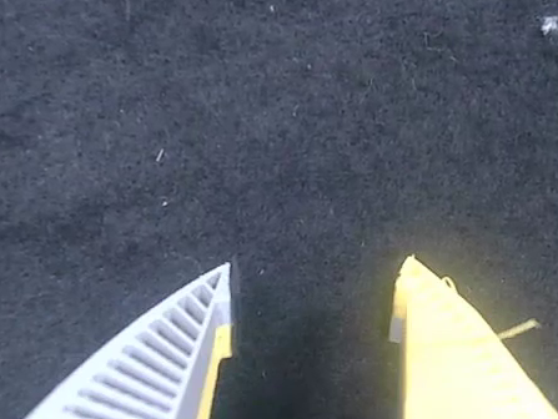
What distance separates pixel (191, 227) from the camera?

14.0 cm.

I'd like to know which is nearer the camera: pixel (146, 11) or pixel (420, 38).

Pixel (146, 11).

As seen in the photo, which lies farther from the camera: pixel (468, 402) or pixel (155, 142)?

Pixel (155, 142).

